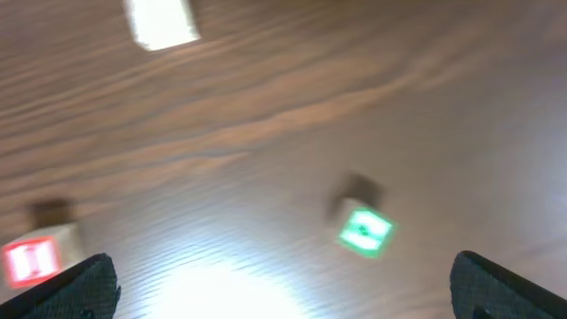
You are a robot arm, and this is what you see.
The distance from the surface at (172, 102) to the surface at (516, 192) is 28.6 cm.
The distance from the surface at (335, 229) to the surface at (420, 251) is 7.4 cm.
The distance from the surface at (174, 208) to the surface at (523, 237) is 28.7 cm.
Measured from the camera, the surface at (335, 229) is 27.3 cm away.
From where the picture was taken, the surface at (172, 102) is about 25.3 cm away.
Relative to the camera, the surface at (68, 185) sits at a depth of 25.1 cm.
